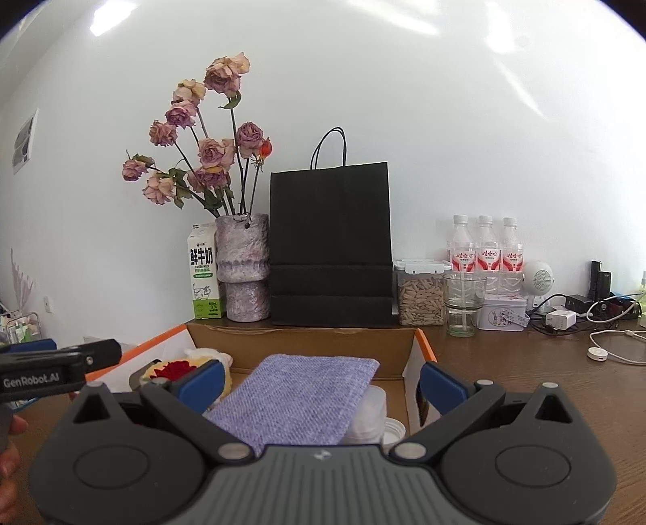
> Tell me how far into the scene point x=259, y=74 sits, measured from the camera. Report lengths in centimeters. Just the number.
64
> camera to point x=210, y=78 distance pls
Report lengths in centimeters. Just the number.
39
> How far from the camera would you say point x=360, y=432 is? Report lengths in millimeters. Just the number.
165
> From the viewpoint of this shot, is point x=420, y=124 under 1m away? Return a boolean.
true
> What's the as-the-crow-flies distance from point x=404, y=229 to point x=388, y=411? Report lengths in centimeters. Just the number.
45
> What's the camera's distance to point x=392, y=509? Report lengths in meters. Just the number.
0.04
